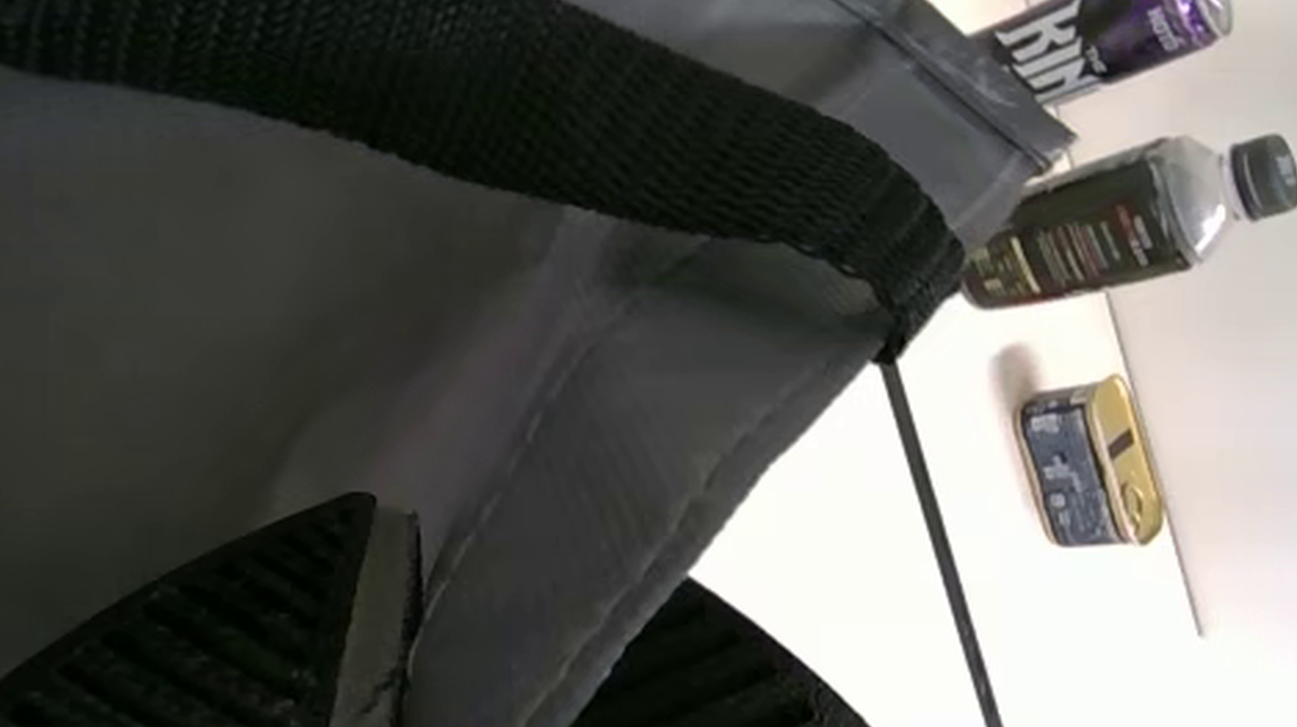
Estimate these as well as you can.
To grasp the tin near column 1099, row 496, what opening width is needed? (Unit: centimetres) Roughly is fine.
About 7 cm.

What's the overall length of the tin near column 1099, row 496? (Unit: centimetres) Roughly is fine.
About 10 cm.

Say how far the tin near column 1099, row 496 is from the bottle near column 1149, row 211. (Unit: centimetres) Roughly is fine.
About 18 cm.

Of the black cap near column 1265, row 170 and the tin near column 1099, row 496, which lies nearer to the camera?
The black cap.

